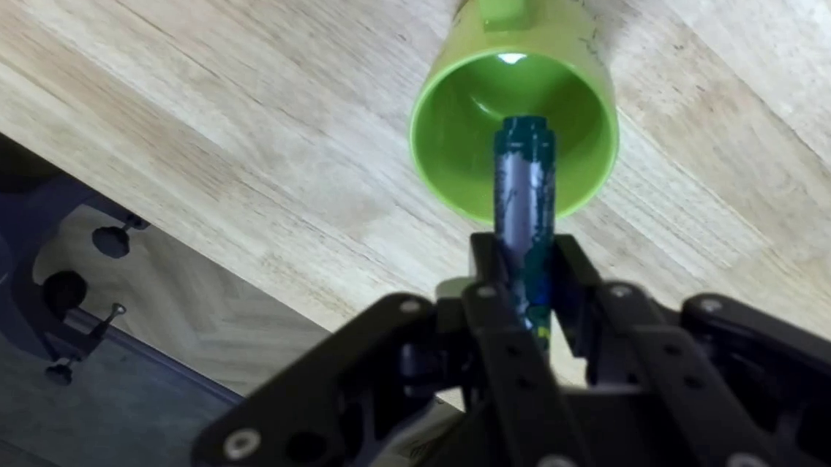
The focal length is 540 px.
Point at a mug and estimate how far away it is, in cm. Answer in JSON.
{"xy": [541, 77], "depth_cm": 29.3}
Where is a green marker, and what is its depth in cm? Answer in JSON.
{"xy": [525, 142], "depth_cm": 15.9}
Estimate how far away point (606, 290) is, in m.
0.129
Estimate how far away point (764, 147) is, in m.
0.298
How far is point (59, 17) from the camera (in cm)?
33.7
